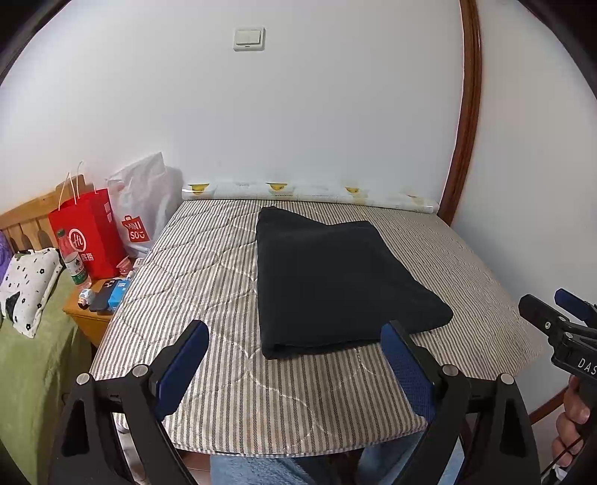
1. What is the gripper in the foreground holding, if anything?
Nothing; its jaws are open
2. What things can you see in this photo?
Folded black cloth, striped cover, shopping bags, bottle, pillow, bed, wall switch, grippers
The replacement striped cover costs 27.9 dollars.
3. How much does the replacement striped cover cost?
The replacement striped cover costs 27.9 dollars.
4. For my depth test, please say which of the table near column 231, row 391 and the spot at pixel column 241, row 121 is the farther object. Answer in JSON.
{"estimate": "spot at pixel column 241, row 121"}
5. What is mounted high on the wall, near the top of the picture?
A white light switch
